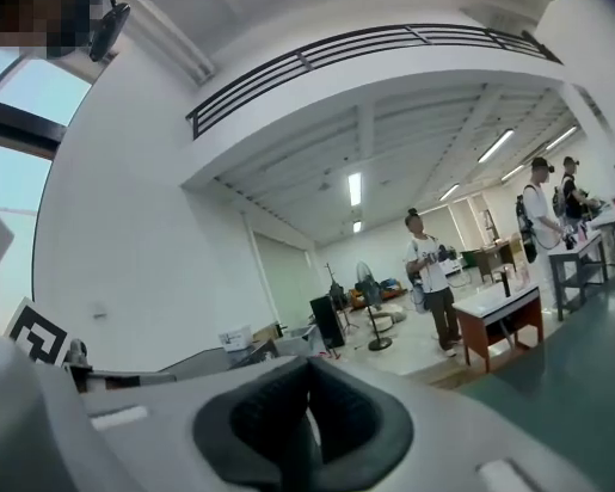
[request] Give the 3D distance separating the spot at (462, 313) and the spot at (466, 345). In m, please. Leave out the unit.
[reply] 0.33
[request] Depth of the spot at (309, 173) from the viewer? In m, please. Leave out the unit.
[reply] 2.68
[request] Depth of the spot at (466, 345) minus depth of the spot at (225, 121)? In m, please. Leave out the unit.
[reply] -0.50
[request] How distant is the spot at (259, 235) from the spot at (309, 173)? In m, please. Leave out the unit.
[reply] 1.47
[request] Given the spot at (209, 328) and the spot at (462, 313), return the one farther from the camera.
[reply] spot at (209, 328)
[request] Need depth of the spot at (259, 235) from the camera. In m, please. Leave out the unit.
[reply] 3.38
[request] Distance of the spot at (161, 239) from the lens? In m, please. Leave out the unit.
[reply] 1.24
